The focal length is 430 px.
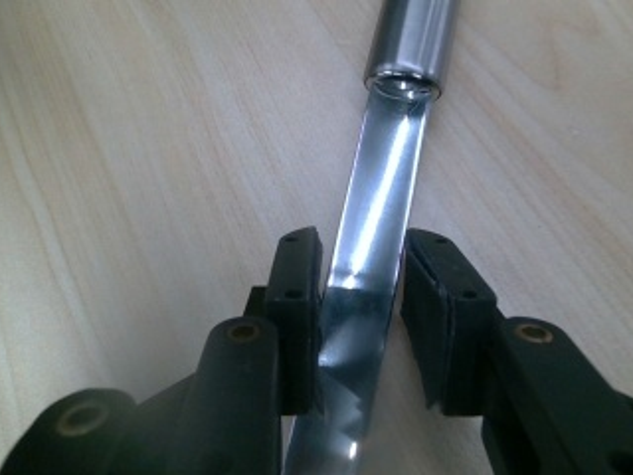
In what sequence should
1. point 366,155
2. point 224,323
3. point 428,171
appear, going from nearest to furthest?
1. point 224,323
2. point 366,155
3. point 428,171

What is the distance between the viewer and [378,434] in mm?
106

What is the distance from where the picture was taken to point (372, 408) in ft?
0.35

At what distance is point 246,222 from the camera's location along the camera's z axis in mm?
124

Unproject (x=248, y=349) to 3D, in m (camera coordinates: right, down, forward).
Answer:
(-0.010, 0.017, 0.064)

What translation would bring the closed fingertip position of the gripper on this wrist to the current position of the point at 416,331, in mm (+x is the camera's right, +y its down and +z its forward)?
(9, 11, -26)

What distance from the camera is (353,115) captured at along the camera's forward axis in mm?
129

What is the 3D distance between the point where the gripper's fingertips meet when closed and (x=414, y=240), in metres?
0.03

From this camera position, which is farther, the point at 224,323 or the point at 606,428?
the point at 224,323

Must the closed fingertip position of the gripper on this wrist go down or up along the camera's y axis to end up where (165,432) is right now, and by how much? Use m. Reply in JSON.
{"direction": "down", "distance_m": 0.019}

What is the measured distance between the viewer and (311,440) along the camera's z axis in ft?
0.28

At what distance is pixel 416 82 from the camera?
115 millimetres

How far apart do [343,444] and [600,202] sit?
9.3 centimetres

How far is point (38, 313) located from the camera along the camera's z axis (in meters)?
0.12

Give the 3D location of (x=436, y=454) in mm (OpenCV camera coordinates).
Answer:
(29, 53, 103)

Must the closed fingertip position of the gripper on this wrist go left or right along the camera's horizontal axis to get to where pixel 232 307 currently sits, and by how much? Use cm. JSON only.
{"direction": "left", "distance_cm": 3.4}

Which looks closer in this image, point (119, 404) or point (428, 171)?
point (119, 404)

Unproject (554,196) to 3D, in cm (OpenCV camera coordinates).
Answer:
(6.5, -1.1, 11.6)

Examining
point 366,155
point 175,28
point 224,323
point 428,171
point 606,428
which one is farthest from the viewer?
point 175,28

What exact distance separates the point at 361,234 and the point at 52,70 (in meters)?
0.12

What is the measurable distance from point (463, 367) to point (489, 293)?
0.044ft

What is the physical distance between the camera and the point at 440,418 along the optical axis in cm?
10.5

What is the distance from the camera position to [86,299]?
0.12 m

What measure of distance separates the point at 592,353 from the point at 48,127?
17.2 cm

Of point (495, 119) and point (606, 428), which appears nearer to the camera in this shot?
point (606, 428)

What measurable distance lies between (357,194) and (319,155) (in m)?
0.03

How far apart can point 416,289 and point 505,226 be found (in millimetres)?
46
